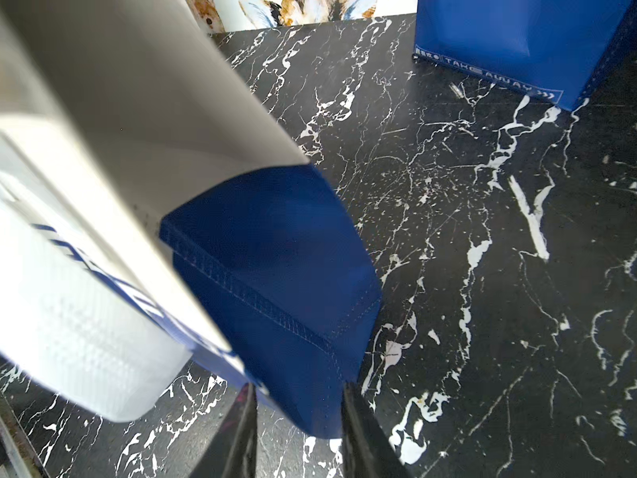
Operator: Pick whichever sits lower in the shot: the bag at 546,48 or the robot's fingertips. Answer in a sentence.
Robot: The robot's fingertips are lower in the shot.
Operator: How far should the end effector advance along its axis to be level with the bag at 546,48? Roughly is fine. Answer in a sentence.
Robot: In the gripper's forward direction, the gap from the tips to the bag at 546,48 measures 23cm.
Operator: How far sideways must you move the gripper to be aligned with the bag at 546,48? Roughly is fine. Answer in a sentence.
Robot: The off-center distance of the bag at 546,48 from the gripper centerline is 22cm to the right.
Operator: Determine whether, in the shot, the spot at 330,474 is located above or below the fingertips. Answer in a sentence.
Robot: In the shot, the spot at 330,474 is below the fingertips.
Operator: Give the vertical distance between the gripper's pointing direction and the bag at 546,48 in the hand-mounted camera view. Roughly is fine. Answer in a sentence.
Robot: Viewed through the wrist-mounted camera, the bag at 546,48 is displaced vertically from the gripper's boresight by 13cm up.
